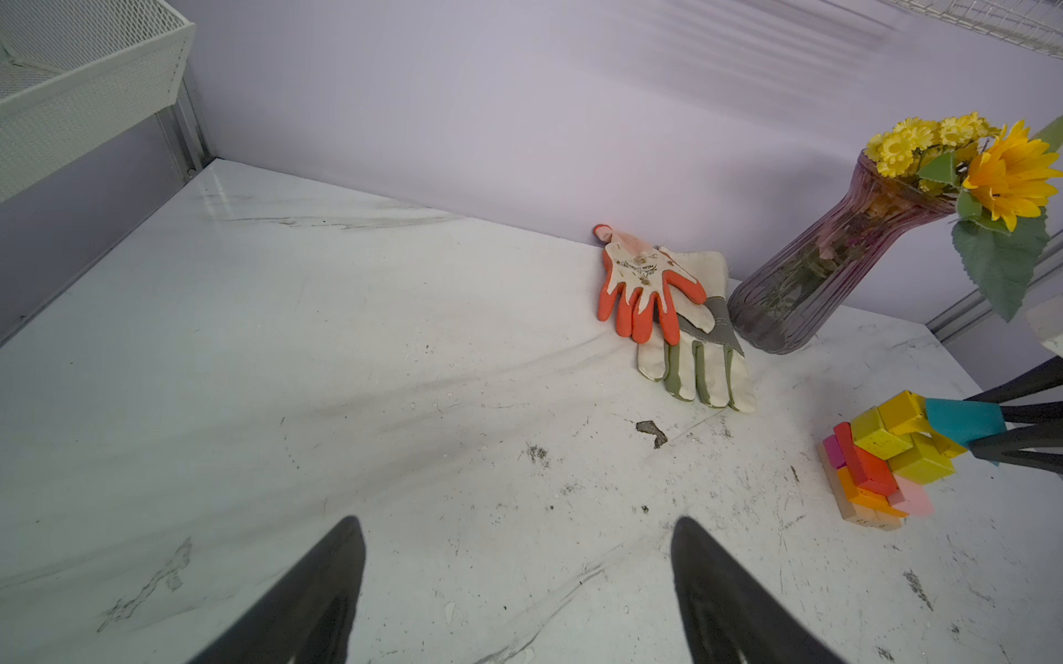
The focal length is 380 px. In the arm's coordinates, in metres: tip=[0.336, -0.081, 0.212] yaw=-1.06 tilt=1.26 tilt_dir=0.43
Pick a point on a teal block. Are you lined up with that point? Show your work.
Teal block: pixel (963, 419)
Spot straight below the gripper: (441, 653)
Gap right in the picture ≈ 0.387 m
Gap up in the picture ≈ 0.130 m
Picture right, in the arm's axes = (cos(yaw), sin(yaw)) = (cos(-1.06), sin(-1.06)) = (0.489, -0.872)
Picture up, in the arm's axes = (-sin(yaw), cos(yaw)) = (0.872, 0.489)
Move = gap right × picture right + gap up × picture up = 0.387 × (0.489, -0.872) + 0.130 × (0.872, 0.489) = (0.303, -0.274) m
Target = tip + move = (0.336, -0.081) + (0.303, -0.274) = (0.639, -0.355) m
Distance to move = √(0.303² + (-0.274)²) = 0.409 m
Lined up (within 0.02 m)? 0.409 ≥ 0.02, so no
